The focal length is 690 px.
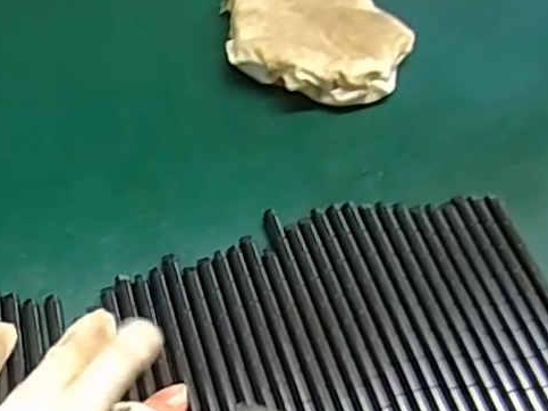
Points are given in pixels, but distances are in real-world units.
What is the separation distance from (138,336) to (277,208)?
0.103 metres

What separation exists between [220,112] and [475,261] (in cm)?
15.4

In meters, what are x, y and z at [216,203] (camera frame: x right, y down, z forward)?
(-0.030, -0.001, 0.357)

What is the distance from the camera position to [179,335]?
308mm

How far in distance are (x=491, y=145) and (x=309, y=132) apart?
0.329ft

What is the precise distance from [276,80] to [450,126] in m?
0.102

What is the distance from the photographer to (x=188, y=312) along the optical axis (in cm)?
31.5

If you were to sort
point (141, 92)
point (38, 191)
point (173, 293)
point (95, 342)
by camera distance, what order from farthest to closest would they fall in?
point (141, 92)
point (38, 191)
point (173, 293)
point (95, 342)

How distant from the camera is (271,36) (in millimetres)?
390

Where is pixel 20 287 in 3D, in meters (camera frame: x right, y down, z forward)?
(-0.120, 0.039, 0.318)

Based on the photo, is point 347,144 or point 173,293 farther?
point 347,144

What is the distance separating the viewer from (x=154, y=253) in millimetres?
338

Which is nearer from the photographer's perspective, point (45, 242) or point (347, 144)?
point (45, 242)

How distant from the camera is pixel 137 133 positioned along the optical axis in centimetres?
38.0

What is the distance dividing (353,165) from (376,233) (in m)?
0.050

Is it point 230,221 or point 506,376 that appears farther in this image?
point 230,221

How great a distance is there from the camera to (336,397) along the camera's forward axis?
30.0 centimetres

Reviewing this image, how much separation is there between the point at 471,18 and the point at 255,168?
189 millimetres

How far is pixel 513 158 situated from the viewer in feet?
1.299

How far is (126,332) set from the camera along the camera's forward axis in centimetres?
29.4

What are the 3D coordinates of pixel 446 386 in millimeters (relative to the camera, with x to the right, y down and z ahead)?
(75, 79, 309)

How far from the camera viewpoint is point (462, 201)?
36.8cm

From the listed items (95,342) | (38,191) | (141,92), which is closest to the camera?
(95,342)
